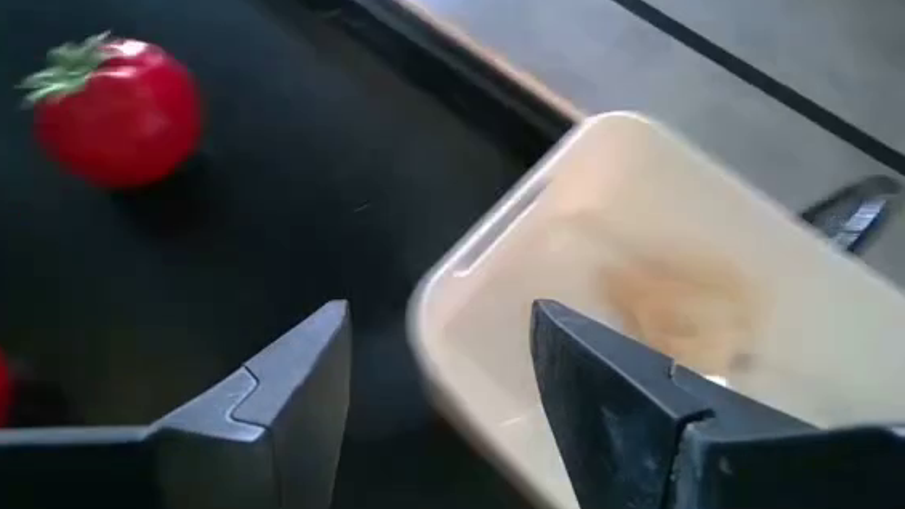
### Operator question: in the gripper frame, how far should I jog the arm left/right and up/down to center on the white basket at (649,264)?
Right 10.9 centimeters and down 4.6 centimeters

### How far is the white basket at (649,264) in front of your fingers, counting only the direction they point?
Around 13.5 centimeters

